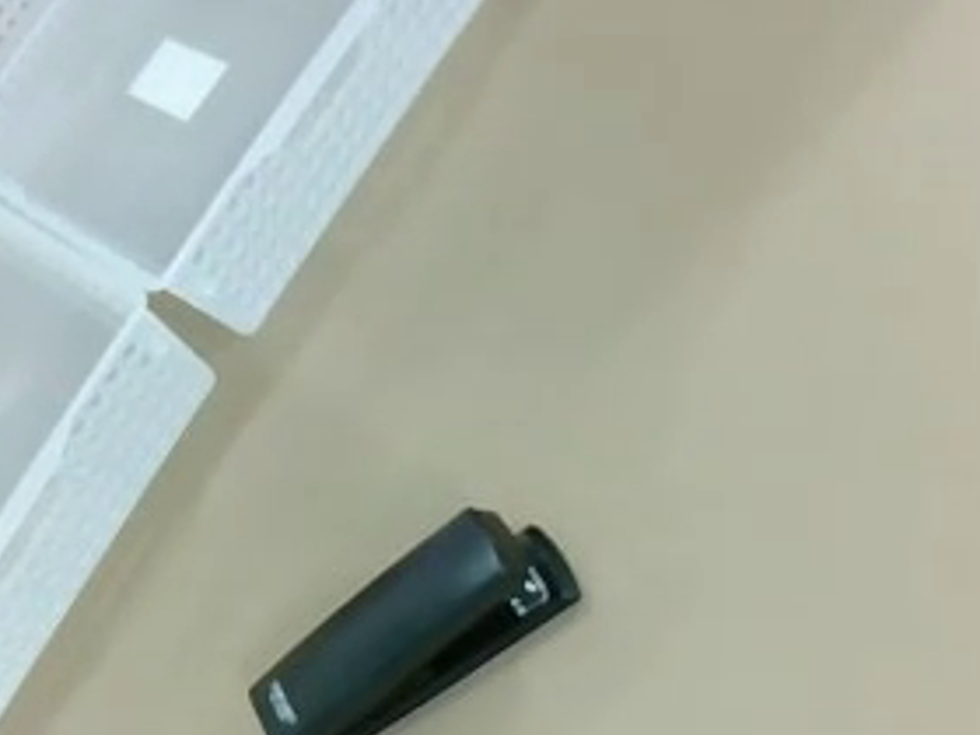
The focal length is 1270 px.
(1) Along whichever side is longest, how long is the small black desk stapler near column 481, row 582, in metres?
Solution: 0.119 m
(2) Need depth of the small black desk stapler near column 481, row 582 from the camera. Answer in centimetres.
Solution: 41.6 cm
